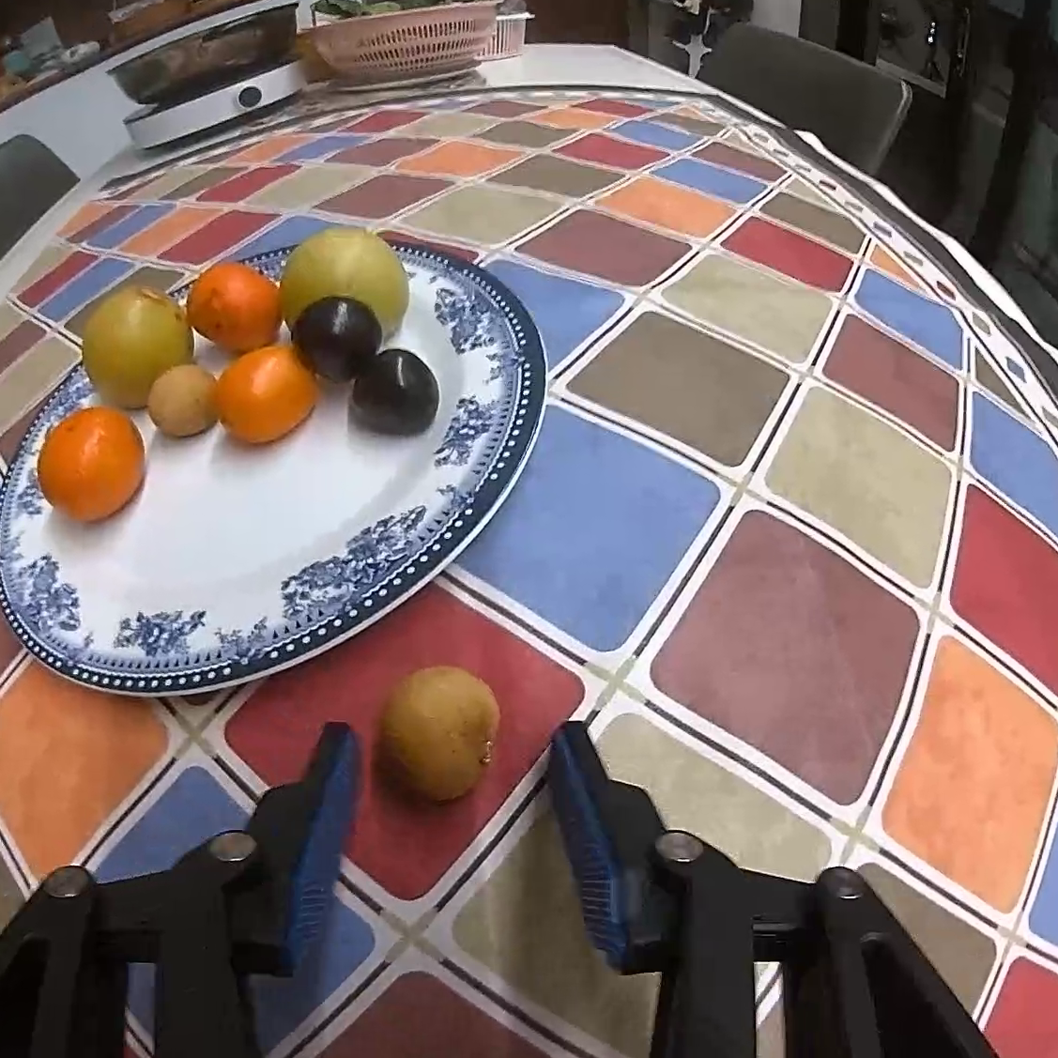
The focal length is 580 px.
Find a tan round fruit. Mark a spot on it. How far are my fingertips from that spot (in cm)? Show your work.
Where the fingertips would meet: at (458, 742), depth ~ 12.9 cm
Tan round fruit: at (437, 729), depth ~ 11.2 cm
Forward = object depth - fingertip depth = 11.2 - 12.9 = -1.7 cm
Right of the fingertips ~ -0.4 cm
Down from the fingertips ~ -0.7 cm
Total distance = sqrt(forward**2 + right**2 + down**2) = sqrt((-1.7)**2 + (-0.4)**2 + (-0.7)**2) = 1.9 cm
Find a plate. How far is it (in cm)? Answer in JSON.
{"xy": [244, 559], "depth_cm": 16.2}
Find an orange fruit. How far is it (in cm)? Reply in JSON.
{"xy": [93, 453], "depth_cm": 15.8}
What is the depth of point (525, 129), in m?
0.353
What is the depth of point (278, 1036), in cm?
9.9
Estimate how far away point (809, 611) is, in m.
0.138
